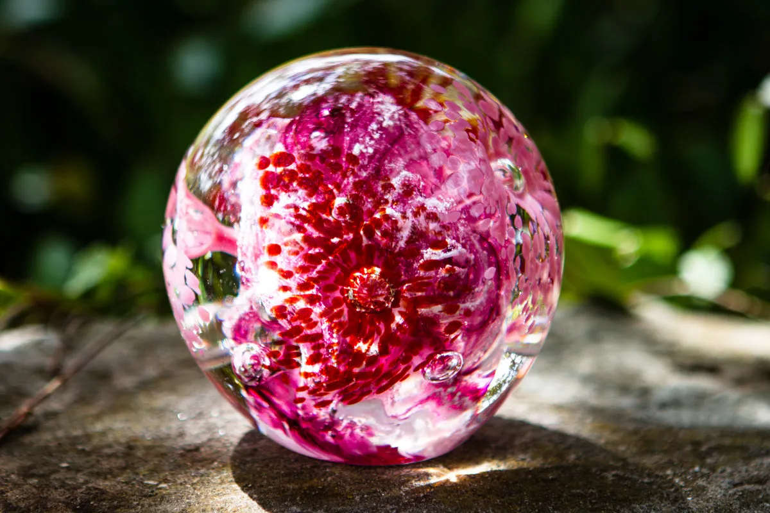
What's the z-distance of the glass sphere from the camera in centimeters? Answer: Approx. 21.0 cm
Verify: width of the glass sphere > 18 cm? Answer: No
